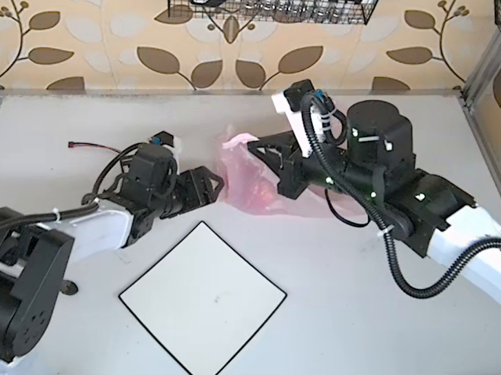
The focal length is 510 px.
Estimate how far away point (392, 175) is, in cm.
57.1
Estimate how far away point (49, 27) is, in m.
1.134
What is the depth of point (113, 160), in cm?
92.0
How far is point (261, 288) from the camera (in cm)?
90.4
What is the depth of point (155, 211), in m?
0.758
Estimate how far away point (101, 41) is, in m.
1.156
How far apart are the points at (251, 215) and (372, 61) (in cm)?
49.4
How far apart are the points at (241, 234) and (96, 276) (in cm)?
28.3
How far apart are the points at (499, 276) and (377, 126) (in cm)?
18.5
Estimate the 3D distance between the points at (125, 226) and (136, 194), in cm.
8.7
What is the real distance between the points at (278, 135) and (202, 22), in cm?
50.7
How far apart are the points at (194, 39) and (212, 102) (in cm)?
17.0
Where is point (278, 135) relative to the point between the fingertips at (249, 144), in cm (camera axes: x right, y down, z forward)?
3.5, -1.1, -3.7
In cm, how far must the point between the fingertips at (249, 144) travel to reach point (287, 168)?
10.7
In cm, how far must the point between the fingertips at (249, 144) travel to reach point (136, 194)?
18.8
